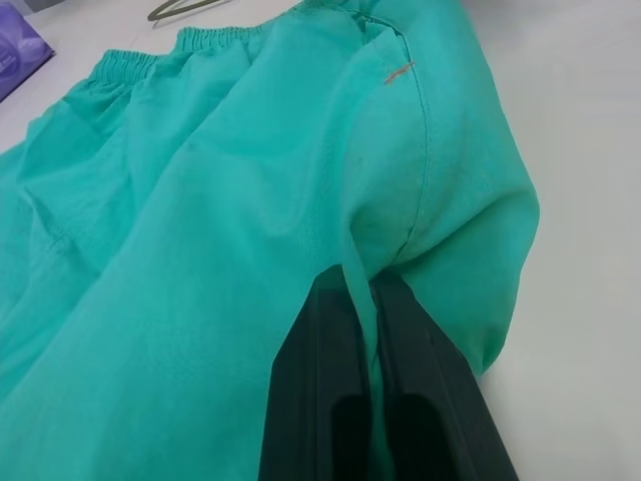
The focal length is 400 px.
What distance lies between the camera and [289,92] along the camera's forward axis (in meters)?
0.150

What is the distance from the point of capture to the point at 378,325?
0.231ft

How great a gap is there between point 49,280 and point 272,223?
127mm

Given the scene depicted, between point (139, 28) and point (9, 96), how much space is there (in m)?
0.169

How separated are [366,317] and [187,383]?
47 mm

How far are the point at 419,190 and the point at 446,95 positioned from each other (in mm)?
28

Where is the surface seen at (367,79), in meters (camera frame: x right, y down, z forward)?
(0.013, -0.046, 0.109)

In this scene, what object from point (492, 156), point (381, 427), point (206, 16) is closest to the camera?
point (381, 427)

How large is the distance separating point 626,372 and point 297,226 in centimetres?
9.9

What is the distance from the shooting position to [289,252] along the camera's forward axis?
0.340 ft

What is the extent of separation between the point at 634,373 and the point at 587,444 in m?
0.024

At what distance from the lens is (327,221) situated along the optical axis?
100 mm

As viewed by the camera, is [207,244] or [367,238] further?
[207,244]

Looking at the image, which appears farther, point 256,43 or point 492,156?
point 256,43

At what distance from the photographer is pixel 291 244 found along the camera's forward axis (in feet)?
0.341

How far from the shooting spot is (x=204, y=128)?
15.8 centimetres

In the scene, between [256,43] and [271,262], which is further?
[256,43]

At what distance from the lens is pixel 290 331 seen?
0.227ft

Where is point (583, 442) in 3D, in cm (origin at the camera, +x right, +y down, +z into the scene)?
(7.0, 5.3, 10.3)

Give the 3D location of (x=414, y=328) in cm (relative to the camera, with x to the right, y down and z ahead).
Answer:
(1.6, 1.5, 6.8)

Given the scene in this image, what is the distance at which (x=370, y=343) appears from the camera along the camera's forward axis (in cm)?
7.1

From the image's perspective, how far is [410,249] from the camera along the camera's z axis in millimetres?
85

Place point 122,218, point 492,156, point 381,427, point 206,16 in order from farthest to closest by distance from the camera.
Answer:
point 206,16
point 122,218
point 492,156
point 381,427
